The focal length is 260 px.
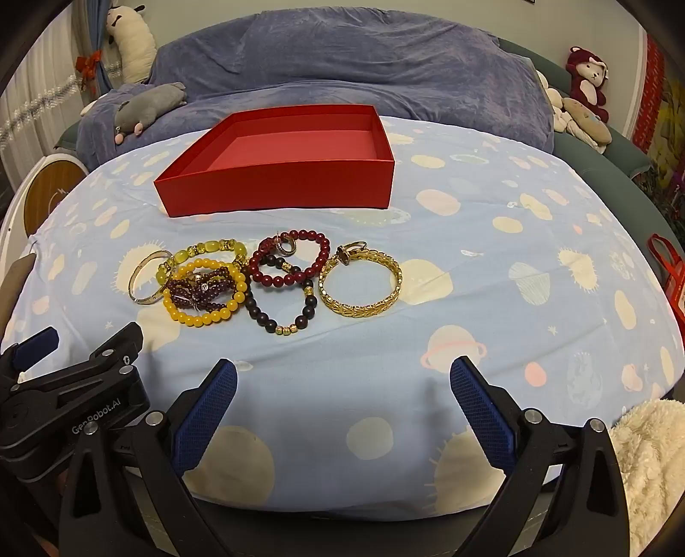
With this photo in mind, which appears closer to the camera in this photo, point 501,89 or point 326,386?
point 326,386

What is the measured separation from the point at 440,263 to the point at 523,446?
0.160 meters

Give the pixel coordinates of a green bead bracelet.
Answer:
(210, 247)

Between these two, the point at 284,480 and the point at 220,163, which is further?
the point at 220,163

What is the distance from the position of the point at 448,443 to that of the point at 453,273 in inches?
4.85

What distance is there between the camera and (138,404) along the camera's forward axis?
7.7 centimetres

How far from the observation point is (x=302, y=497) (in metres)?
0.101

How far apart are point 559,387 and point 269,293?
8.57 inches

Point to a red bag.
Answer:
(672,274)

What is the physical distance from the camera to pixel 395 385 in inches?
5.46

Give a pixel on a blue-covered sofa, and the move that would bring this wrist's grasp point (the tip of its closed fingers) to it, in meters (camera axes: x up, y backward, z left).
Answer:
[364,64], offset (1.081, -0.780, -0.095)

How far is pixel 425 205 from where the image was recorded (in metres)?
0.248

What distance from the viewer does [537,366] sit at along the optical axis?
14.0 cm

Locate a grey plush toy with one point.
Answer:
(145, 109)

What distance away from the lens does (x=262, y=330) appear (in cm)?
16.1

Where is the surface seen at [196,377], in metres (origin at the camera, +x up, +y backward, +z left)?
(-0.054, -0.139, 0.090)

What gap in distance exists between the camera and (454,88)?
87.3 cm

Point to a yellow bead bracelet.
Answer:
(201, 319)

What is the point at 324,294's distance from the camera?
17.5 centimetres

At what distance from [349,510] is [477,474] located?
0.070 metres

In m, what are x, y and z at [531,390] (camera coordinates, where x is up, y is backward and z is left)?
(-0.065, -0.130, -0.120)

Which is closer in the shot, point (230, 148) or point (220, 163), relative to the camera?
point (220, 163)

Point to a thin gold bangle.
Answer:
(141, 267)
